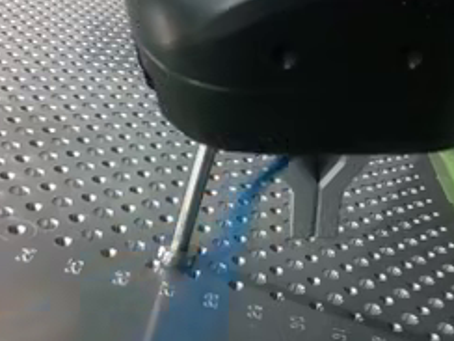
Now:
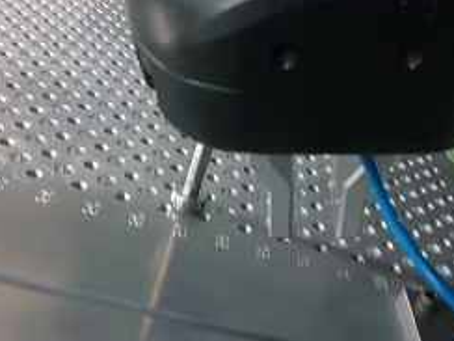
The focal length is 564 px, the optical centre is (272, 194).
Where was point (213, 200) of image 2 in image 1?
[203, 254]
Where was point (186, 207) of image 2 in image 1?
[175, 263]
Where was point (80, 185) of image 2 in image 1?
[64, 241]
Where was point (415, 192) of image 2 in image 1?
[415, 239]
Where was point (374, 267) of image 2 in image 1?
[373, 326]
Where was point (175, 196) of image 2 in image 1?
[163, 250]
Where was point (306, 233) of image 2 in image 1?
[300, 289]
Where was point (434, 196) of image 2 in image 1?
[434, 243]
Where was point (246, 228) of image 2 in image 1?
[237, 284]
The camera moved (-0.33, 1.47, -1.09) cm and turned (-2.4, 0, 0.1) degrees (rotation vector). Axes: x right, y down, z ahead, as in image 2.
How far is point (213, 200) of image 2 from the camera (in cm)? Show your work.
Match in image 1: (203, 254)
Lens distortion: small
With the camera's turn undone = (203, 254) rotated by (2.4, 0, -0.1) degrees = (203, 230)
Parallax in y = 230 - 200 = 30 px
Pixels from centre = 230 - 194 = 36 px
Depth = (focal length * move down - pixels from centre * move ahead) / parallax = (564 * 1.47 - 36 * (-1.09)) / 30 = (829.08 - (-39.24)) / 30 = 868.32 / 30 = 28.9 cm
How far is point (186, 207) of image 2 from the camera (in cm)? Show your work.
Match in image 1: (175, 263)
Lens distortion: small
With the camera's turn undone = (175, 263) rotated by (2.4, 0, -0.1) degrees = (176, 239)
Parallax in y = 239 - 207 = 32 px
Pixels from centre = 239 - 194 = 45 px
Depth = (focal length * move down - pixels from centre * move ahead) / parallax = (564 * 1.47 - 45 * (-1.09)) / 32 = (829.08 - (-49.05)) / 32 = 878.13 / 32 = 27.4 cm
